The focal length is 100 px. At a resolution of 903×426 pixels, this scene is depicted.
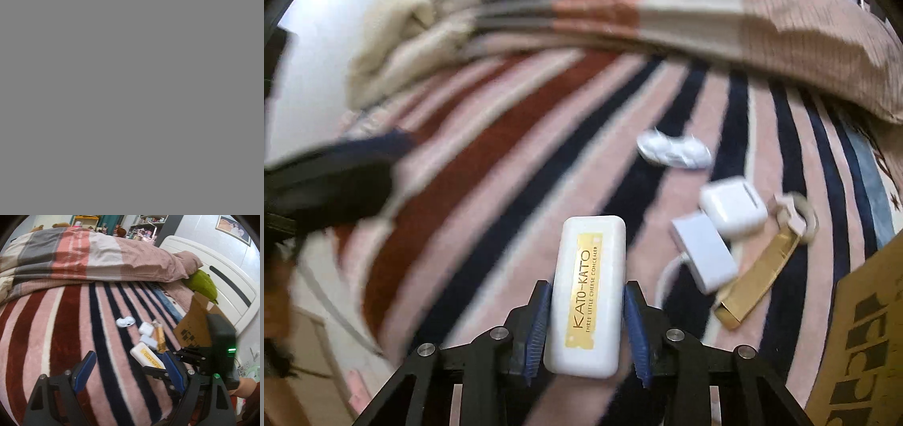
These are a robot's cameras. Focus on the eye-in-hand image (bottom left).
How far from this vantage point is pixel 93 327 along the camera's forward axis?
0.253m

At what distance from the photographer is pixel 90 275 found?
1.194 feet

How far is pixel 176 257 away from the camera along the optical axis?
20.53 inches

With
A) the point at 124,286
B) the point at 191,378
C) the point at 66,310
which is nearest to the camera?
the point at 191,378

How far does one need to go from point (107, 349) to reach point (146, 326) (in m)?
0.139

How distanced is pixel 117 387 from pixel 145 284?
0.590 meters

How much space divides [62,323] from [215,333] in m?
0.304

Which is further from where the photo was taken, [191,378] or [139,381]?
[139,381]

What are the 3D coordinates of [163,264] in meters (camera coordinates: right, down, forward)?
(0.197, -0.351, 0.478)

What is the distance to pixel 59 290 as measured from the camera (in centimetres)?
30.3

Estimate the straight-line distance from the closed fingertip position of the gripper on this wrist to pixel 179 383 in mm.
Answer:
79

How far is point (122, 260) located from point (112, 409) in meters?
0.523

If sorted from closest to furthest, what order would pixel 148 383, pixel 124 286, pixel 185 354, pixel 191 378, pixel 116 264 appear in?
1. pixel 191 378
2. pixel 185 354
3. pixel 148 383
4. pixel 116 264
5. pixel 124 286

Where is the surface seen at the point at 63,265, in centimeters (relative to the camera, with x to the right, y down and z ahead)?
(-25.9, -23.4, 27.6)

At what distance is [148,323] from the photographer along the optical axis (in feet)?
1.026

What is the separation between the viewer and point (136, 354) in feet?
0.666

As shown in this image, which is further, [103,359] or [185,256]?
[185,256]

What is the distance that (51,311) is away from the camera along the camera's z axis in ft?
0.750

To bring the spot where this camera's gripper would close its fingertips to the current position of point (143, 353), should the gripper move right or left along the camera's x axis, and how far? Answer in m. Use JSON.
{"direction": "right", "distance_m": 0.029}

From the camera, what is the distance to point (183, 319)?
308 mm

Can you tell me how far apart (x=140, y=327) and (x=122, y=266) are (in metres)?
0.303

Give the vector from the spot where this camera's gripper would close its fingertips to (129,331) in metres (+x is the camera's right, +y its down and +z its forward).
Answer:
(0.000, -0.016, 0.156)

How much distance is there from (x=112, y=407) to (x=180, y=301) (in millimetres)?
604

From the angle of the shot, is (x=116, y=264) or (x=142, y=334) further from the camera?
(x=116, y=264)

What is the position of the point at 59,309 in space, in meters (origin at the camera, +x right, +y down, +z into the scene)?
(-0.215, -0.047, 0.246)

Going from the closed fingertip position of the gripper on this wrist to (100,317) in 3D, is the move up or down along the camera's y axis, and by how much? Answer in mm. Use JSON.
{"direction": "up", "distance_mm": 56}

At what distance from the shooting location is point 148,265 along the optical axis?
0.447 m
